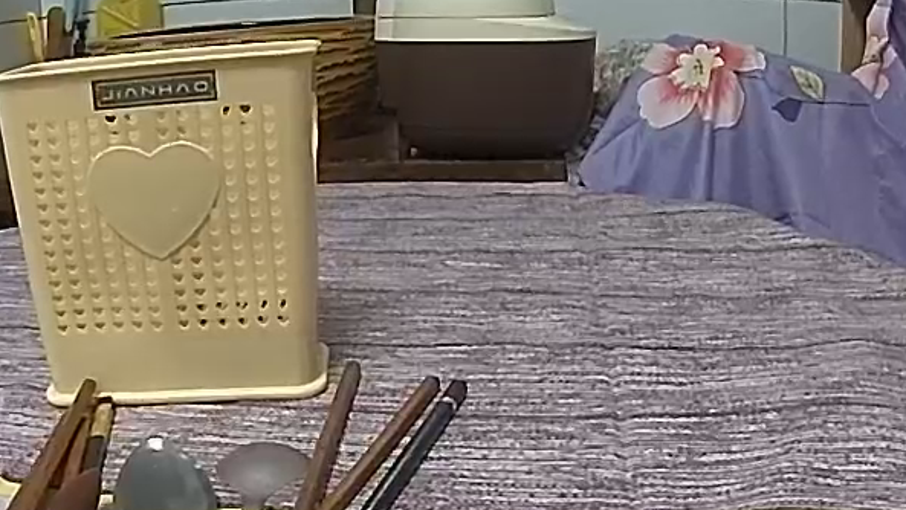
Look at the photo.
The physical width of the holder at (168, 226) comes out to 13.2cm.
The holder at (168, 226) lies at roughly 39.6cm from the camera.
